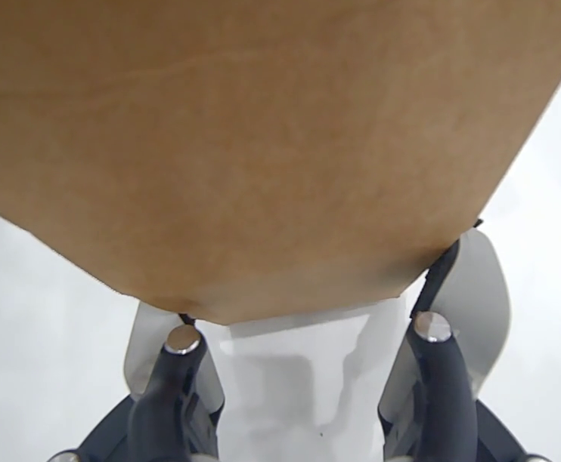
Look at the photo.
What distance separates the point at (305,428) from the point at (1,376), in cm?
14.1
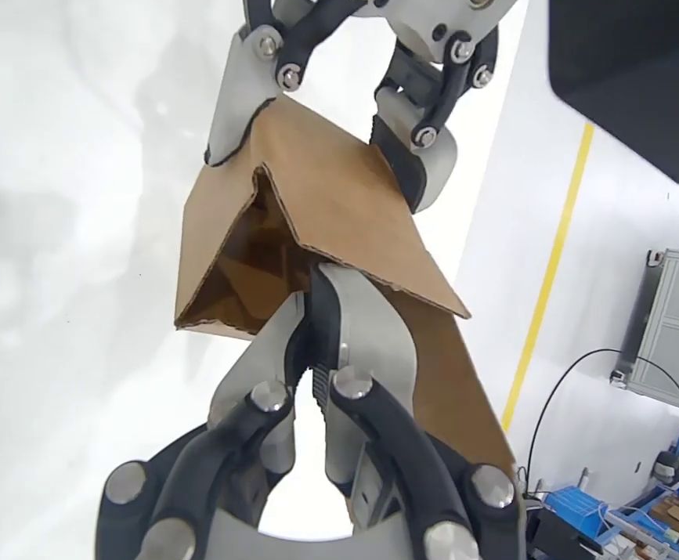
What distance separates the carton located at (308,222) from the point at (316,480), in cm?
37.0
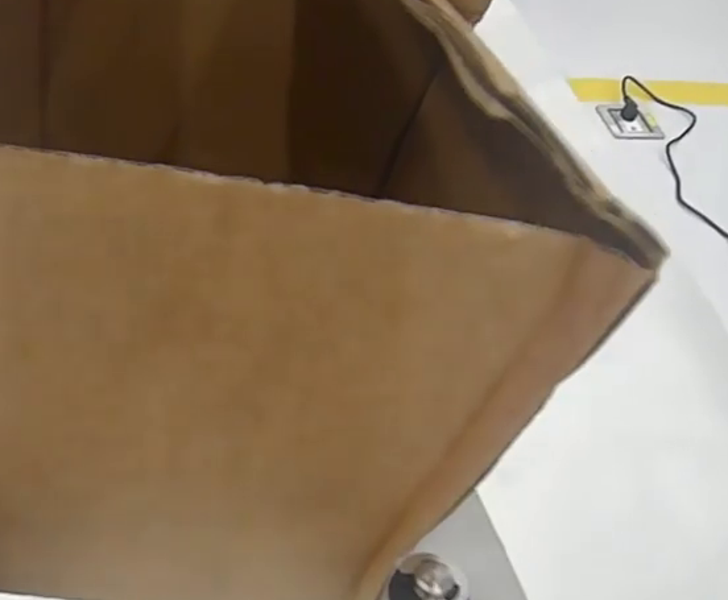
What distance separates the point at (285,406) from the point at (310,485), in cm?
1.6
